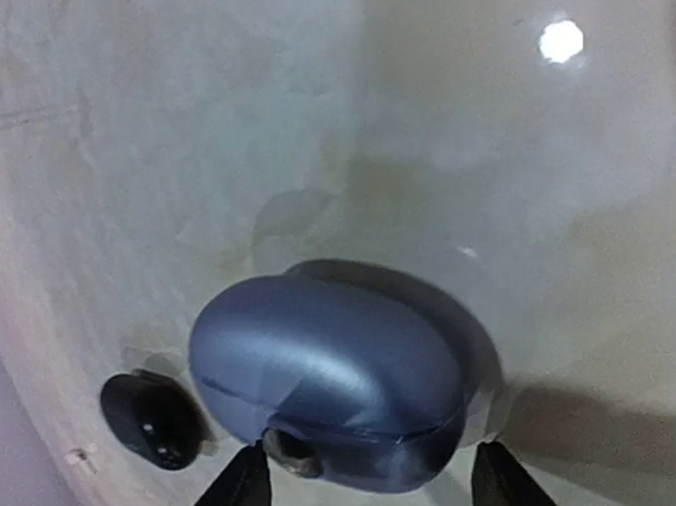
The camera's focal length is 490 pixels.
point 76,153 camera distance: 0.185 meters
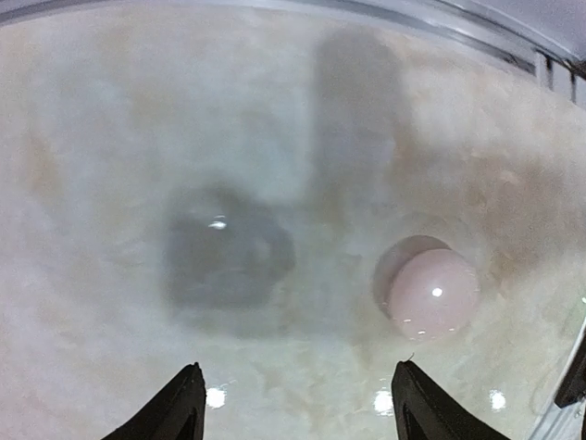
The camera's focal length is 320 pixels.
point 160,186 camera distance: 0.145 meters
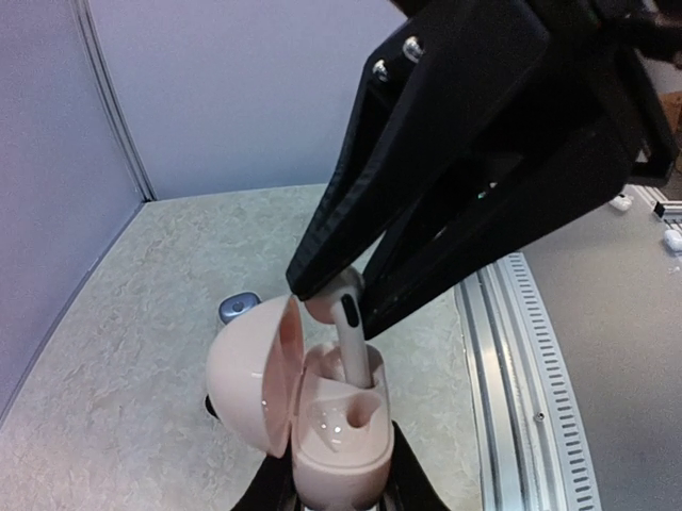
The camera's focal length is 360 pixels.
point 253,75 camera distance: 0.696 meters
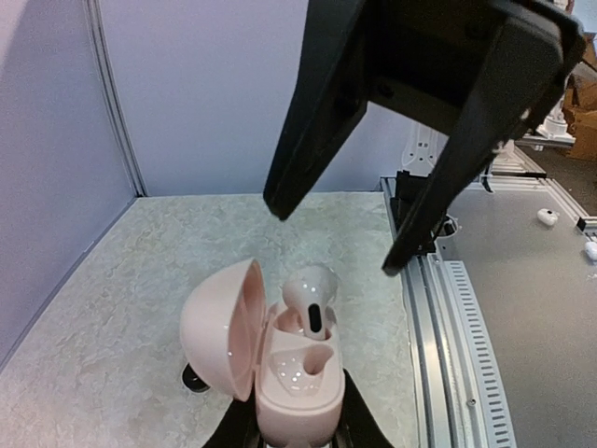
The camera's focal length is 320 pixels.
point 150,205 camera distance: 0.828 meters
